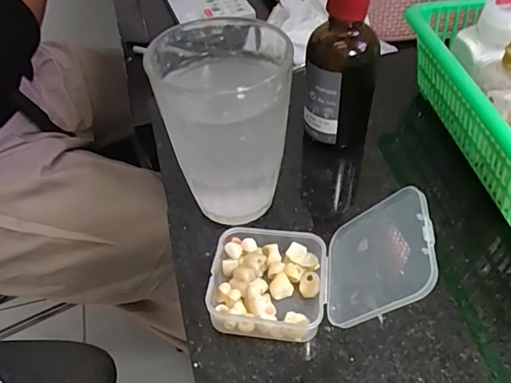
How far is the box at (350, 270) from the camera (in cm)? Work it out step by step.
Edges: (205, 297), (435, 242)
True size ~ 11.0 cm
Size in the image = sqrt((435 - 205)**2 + (297 - 242)**2) = 236 px
Focal length ~ 460 px
Distance from the camera = focal length * true size / size in the image = 460 * 11.0 / 236 = 21.4 cm
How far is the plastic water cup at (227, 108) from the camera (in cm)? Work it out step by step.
Edges: (217, 17), (217, 224)
True size ~ 10.8 cm
Size in the image = 224 - 17 = 207 px
Distance from the camera = focal length * true size / size in the image = 460 * 10.8 / 207 = 24.0 cm
